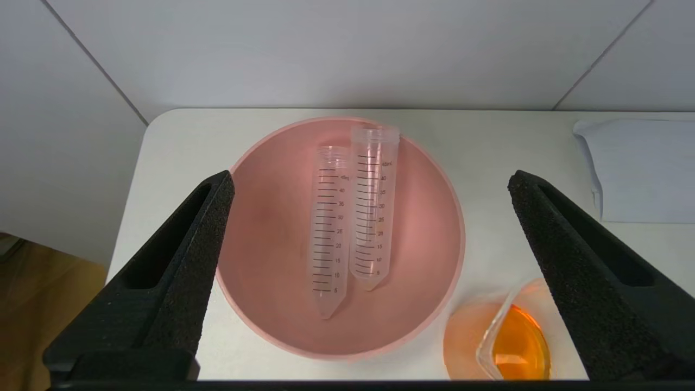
Q1. hey which is further back, the spot at pixel (x=612, y=167) or the pink bowl at (x=261, y=304)
A1. The spot at pixel (x=612, y=167).

Q2. What's the range from the camera to the spot at pixel (x=453, y=141), in inches?
A2. 12.6 inches.

Q3. How far from the pink bowl at (x=261, y=304) is the spot at pixel (x=587, y=302), in inches?
A3. 6.8 inches.

Q4. Does the spot at pixel (x=409, y=305) fall at a range of less than 15 inches from the camera?
A4. Yes.

